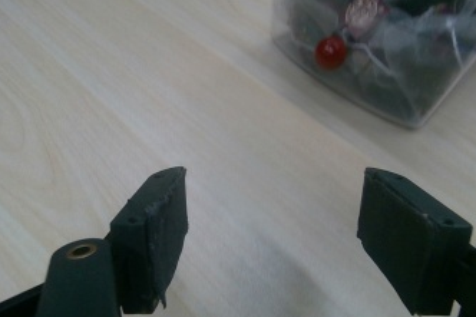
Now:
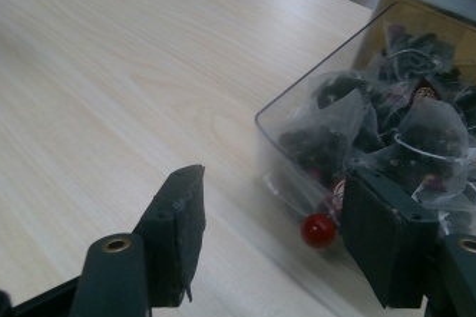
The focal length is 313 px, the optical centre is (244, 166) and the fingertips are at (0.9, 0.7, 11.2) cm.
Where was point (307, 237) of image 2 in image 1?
[319, 57]
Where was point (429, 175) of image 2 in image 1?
[441, 4]
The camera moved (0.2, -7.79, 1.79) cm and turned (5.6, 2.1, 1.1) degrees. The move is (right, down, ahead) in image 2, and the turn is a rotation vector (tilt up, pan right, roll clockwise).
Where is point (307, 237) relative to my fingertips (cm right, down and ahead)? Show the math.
Match in image 1: (319, 57)
Lens distortion: small
Corrected for the turn = (319, 57) rotated by (-5.6, -2.1, -1.1) degrees = (303, 90)
Parallax in y = 90 − 237 = -147 px
Pixels from centre = 90 − 166 = -76 px
Depth = (focal length × move down − pixels from centre × move ahead) ÷ parallax = (313 × (-7.79) − (-76) × 1.79) ÷ (-147) = (-2438.27 − (-136.04)) ÷ (-147) = -2302.23 ÷ (-147) = 15.7 cm
Right of the camera = (x − centre x) × depth ÷ focal length = (307 − 244) × 15.7 ÷ 313 = 3.2 cm
Down from the camera = (y − centre y) × depth ÷ focal length = (237 − 166) × 15.7 ÷ 313 = 3.6 cm
From the fingertips = (right, down, depth) − fingertips = (3.2, 3.6, 15.7) − (0.9, 0.7, 11.2) = (2.3, 2.9, 4.5) cm
Would closing now pinch that exact spot? no
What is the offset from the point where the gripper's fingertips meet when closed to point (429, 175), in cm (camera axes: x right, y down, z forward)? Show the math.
Match in image 1: (441, 4)
Lens distortion: small
Corrected for the turn = (441, 4) rotated by (-5.6, -2.1, -1.1) degrees = (415, 41)
Parallax in y = 41 − 175 = -134 px
Pixels from centre = 41 − 166 = -125 px
Depth = (focal length × move down − pixels from centre × move ahead) ÷ parallax = (313 × (-7.79) − (-125) × 1.79) ÷ (-134) = (-2438.27 − (-223.75)) ÷ (-134) = -2214.52 ÷ (-134) = 16.5 cm
Right of the camera = (x − centre x) × depth ÷ focal length = (429 − 244) × 16.5 ÷ 313 = 9.8 cm
Down from the camera = (y − centre y) × depth ÷ focal length = (175 − 166) × 16.5 ÷ 313 = 0.5 cm
From the fingertips = (right, down, depth) − fingertips = (9.8, 0.5, 16.5) − (0.9, 0.7, 11.2) = (8.9, -0.2, 5.3) cm
Would closing now pinch that exact spot? no
